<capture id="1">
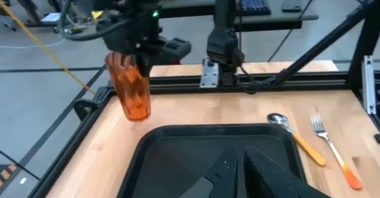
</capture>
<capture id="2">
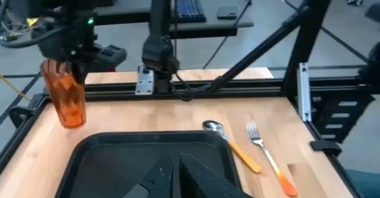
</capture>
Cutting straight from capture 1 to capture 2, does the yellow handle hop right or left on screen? left
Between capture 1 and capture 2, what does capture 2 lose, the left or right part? left
